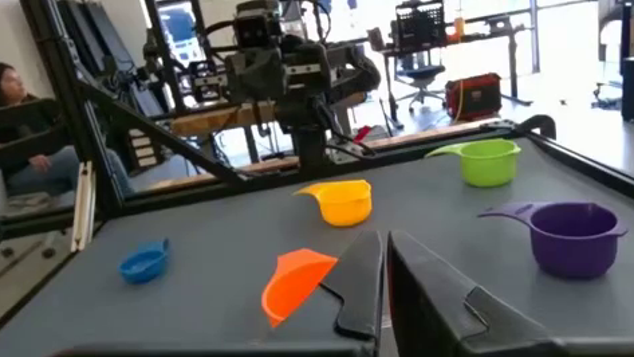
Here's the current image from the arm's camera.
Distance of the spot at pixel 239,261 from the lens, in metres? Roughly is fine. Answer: 0.53 metres.
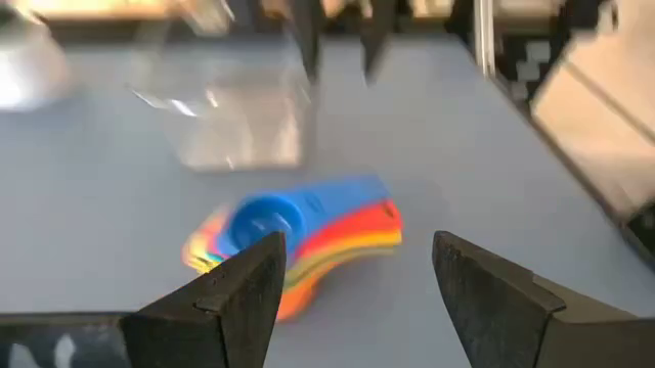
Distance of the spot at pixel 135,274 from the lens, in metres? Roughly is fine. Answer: 0.27 metres.
